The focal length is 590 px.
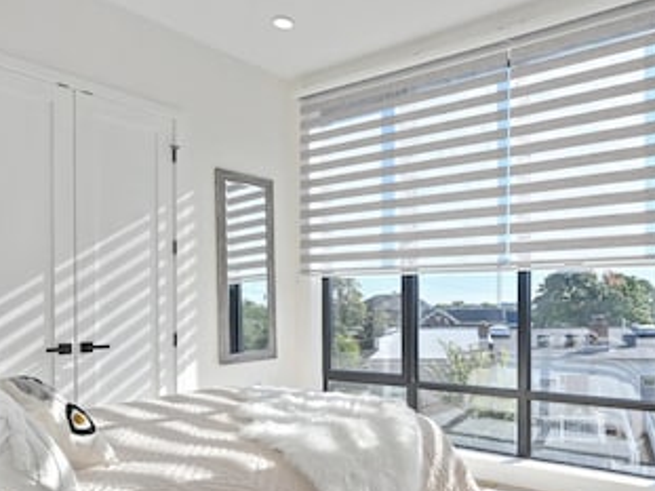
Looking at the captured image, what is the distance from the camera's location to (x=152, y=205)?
3.89 metres

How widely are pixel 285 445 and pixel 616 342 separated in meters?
2.25

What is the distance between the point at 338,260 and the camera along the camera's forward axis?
175 inches

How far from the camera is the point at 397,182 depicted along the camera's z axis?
412 centimetres

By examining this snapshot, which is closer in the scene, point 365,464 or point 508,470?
point 365,464

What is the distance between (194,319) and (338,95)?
6.21 ft

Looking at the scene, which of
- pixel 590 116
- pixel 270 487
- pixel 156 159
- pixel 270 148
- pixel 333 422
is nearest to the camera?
pixel 270 487

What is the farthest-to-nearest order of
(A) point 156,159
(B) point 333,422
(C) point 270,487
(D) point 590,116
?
1. (A) point 156,159
2. (D) point 590,116
3. (B) point 333,422
4. (C) point 270,487

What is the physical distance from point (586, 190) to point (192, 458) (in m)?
2.49

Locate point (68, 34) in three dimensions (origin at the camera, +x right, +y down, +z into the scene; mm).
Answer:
(-1335, -1094, 3612)

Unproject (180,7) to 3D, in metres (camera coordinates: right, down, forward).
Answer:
(-0.80, -1.34, 3.80)

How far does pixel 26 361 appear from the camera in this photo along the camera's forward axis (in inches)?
128

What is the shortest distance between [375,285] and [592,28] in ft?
7.27

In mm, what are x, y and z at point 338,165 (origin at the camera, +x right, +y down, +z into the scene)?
(109, -570, 4513)

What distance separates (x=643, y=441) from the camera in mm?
3004

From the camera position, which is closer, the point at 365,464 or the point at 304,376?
the point at 365,464

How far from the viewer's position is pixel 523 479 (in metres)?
3.32

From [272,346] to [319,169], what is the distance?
4.51 ft

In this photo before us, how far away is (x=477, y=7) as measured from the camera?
3.55 meters

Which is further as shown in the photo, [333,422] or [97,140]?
[97,140]

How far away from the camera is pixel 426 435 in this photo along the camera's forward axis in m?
2.11

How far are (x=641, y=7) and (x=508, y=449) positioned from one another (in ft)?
8.78

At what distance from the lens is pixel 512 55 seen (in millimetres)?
3580
